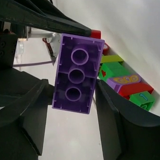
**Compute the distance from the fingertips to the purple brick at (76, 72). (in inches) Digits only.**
0.4

